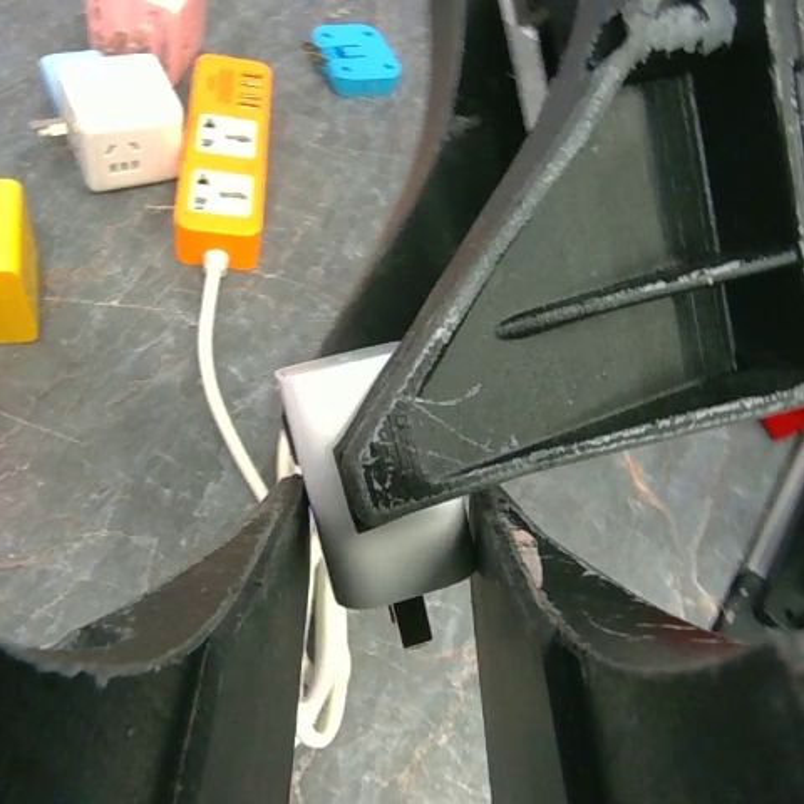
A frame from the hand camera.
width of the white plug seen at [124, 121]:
65 millimeters.
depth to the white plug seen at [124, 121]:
404 millimeters.
